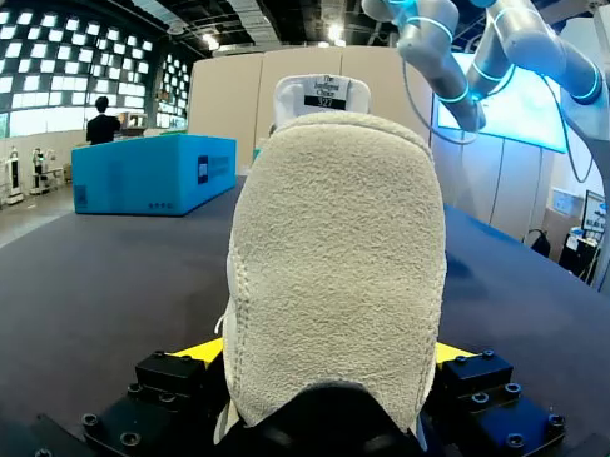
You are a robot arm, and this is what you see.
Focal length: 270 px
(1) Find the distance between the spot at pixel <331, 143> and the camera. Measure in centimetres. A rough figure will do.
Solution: 7 cm.
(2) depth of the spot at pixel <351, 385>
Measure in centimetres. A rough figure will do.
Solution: 6 cm.
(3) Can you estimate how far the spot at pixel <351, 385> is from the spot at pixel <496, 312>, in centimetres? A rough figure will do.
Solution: 20 cm.
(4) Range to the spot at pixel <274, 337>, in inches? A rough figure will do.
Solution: 3 in.
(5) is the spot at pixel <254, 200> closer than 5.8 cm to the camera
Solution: No.
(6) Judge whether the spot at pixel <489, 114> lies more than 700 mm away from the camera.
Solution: Yes.
